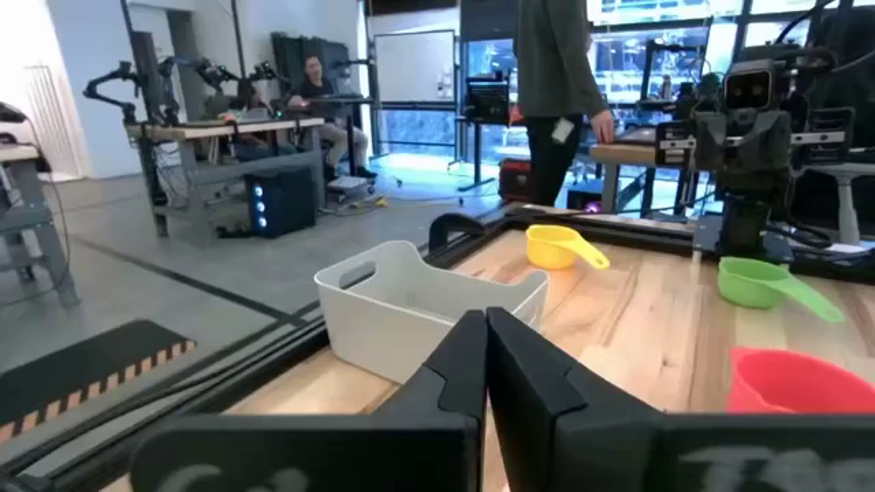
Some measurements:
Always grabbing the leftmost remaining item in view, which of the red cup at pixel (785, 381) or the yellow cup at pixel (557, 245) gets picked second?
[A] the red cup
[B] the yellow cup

A

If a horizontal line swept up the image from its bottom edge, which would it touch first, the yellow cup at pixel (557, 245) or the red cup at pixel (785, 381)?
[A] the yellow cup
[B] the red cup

B

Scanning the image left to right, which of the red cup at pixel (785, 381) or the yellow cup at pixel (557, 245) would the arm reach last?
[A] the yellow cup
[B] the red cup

B

